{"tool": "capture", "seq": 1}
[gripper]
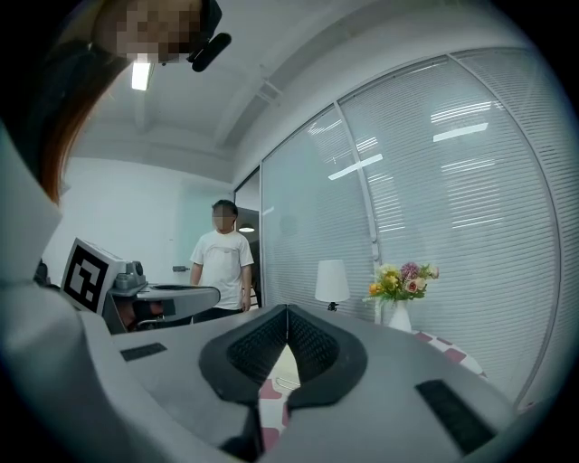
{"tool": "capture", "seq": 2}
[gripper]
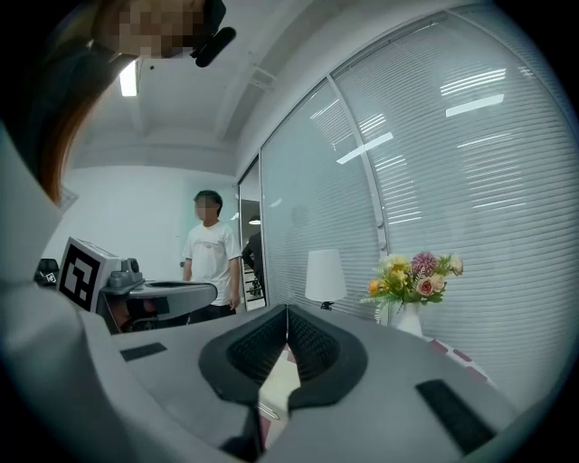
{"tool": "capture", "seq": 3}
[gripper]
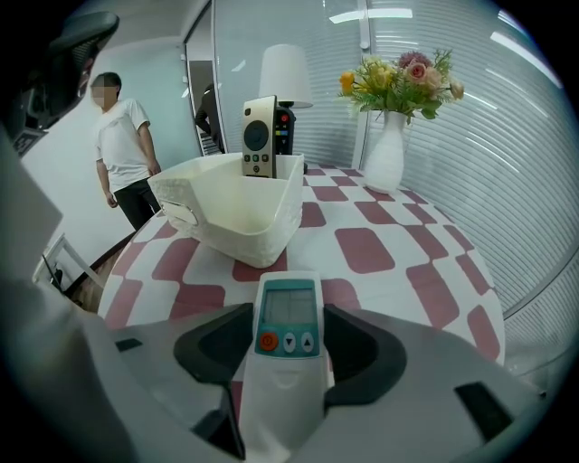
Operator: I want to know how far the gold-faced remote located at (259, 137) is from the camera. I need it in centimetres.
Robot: 12.9 centimeters
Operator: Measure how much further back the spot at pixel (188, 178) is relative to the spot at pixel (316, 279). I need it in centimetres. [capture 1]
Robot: 91.0 centimeters
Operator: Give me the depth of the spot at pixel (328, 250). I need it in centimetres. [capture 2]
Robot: 45.9 centimeters
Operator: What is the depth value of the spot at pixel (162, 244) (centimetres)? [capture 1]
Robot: 146.5 centimeters
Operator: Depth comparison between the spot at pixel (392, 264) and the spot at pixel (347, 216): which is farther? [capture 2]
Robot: the spot at pixel (347, 216)
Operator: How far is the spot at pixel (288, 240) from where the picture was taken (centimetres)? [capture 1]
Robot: 118.3 centimeters
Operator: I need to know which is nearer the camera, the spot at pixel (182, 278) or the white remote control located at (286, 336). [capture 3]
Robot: the white remote control located at (286, 336)
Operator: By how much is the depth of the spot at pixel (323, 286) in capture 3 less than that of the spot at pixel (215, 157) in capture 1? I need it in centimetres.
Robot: 210.8 centimeters
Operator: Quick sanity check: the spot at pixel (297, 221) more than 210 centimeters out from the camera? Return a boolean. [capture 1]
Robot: false
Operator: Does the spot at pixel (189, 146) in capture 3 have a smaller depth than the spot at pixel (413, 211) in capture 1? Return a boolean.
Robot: false
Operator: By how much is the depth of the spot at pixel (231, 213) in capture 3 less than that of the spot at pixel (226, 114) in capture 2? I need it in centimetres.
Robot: 160.4 centimeters
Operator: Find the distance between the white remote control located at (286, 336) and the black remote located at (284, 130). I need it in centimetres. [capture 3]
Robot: 20.3 centimeters
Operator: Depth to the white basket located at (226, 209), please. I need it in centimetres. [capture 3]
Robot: 15.4 centimeters
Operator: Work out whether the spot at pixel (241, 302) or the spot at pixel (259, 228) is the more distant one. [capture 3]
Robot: the spot at pixel (259, 228)
